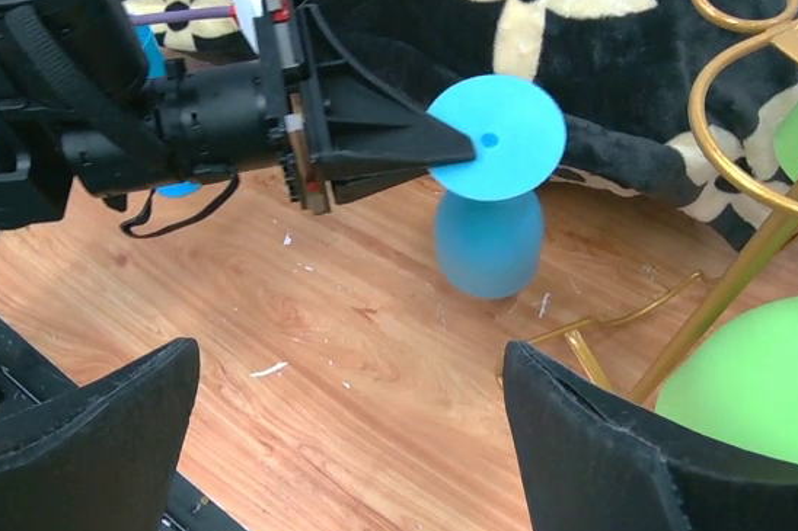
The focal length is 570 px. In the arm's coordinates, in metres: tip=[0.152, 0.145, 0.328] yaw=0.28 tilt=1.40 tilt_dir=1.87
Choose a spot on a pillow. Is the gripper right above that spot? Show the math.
Pillow: pixel (589, 16)
Going straight down, the gripper lands at: (412, 523)
Gap right in the image ≈ 0.144 m
Gap up in the image ≈ 0.296 m
Image right, in the arm's axes = (cos(yaw), sin(yaw)) = (cos(0.28), sin(0.28)) = (0.961, 0.276)
Image up, in the arm's axes = (-sin(yaw), cos(yaw)) = (-0.276, 0.961)
Move = gap right · image right + gap up · image up = 0.144 · (0.961, 0.276) + 0.296 · (-0.276, 0.961) = (0.057, 0.324) m
New position = tip + move = (0.152, 0.145) + (0.057, 0.324) = (0.209, 0.469) m
Distance to move = √(0.057² + 0.324²) = 0.329 m
Lined up (within 0.02 m)? 0.329 ≥ 0.02, so no
